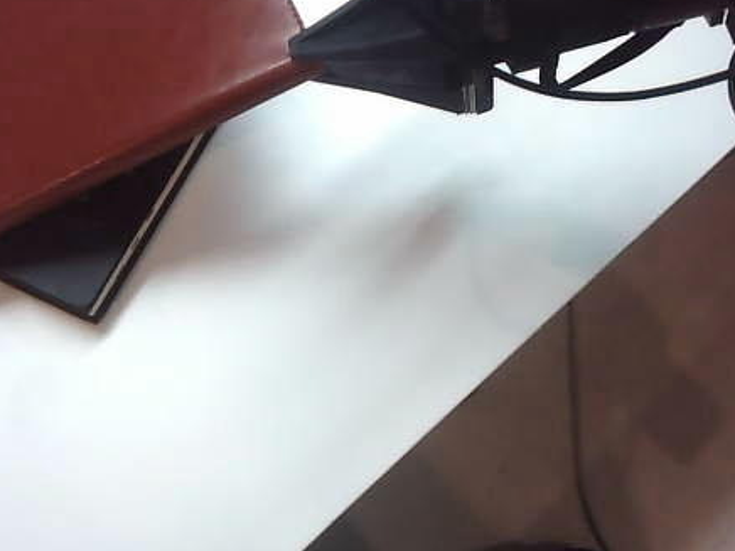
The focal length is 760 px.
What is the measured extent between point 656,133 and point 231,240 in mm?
297

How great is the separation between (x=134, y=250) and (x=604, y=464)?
977mm

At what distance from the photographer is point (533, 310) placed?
471mm

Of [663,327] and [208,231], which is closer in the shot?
[208,231]

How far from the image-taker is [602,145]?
521 millimetres

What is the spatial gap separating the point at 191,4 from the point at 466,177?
0.20 metres

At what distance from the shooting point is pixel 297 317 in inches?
17.54

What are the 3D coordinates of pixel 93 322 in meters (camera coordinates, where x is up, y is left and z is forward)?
(-0.026, 0.153, 0.424)

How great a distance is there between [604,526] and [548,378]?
9.50 inches

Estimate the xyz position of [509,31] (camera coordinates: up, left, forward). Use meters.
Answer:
(0.110, -0.064, 0.352)

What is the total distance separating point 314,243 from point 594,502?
898 mm

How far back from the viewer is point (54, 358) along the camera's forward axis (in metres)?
0.42

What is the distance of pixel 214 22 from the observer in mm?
393

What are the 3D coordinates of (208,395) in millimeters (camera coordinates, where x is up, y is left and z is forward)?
(-67, 89, 422)

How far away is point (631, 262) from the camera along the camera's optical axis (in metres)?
1.35

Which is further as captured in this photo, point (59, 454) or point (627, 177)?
point (627, 177)

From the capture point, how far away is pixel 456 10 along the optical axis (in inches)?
13.23

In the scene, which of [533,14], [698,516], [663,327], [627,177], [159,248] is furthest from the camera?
[663,327]

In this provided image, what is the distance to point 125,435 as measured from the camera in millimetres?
408

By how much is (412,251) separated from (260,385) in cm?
12.5

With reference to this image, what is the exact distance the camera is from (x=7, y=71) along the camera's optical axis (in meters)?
0.40

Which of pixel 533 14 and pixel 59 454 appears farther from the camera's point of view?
pixel 59 454

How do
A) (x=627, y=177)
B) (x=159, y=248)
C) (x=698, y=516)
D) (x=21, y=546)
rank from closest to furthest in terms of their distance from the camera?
(x=21, y=546) → (x=159, y=248) → (x=627, y=177) → (x=698, y=516)
